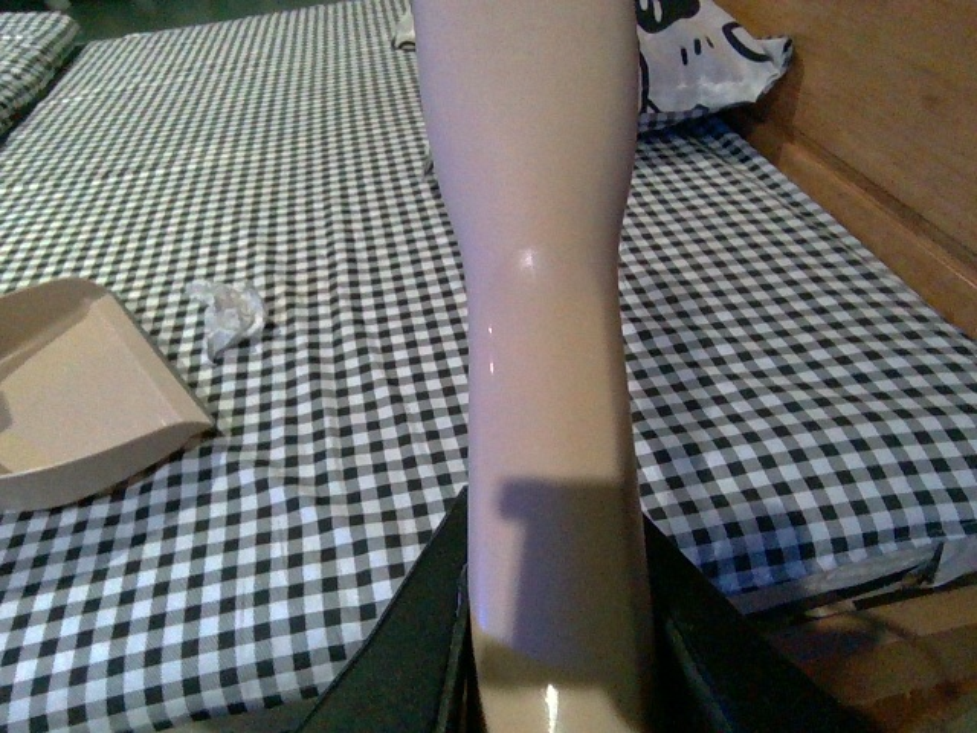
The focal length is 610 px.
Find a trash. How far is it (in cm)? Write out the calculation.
Location: (228, 315)
Opposite edges: (203, 320), (262, 299)
Size in the image = √((262 - 203)² + (320 - 299)²) = 63 px
True size ≈ 5.4 cm
Depth = focal length · true size / size in the image = 610 · 5.4 / 63 = 52.3 cm
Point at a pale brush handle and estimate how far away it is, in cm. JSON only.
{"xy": [535, 306], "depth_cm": 8.4}
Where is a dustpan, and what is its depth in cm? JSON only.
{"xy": [78, 397], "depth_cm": 49.6}
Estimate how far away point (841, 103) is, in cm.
59.3
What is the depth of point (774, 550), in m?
0.379
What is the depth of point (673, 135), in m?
0.768
